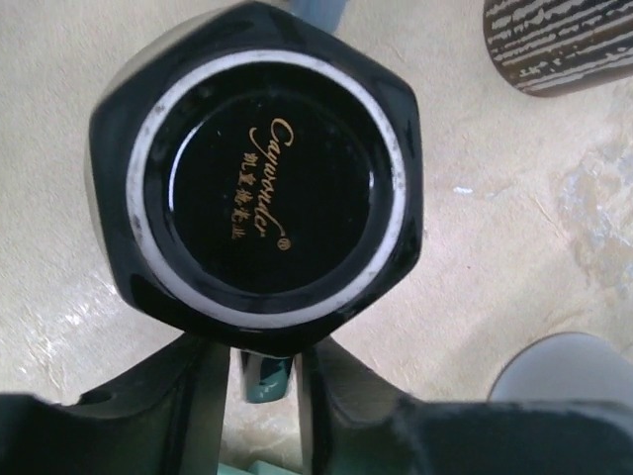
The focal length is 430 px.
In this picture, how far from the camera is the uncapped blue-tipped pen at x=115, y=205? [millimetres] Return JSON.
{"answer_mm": null}
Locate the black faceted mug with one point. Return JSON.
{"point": [265, 178]}
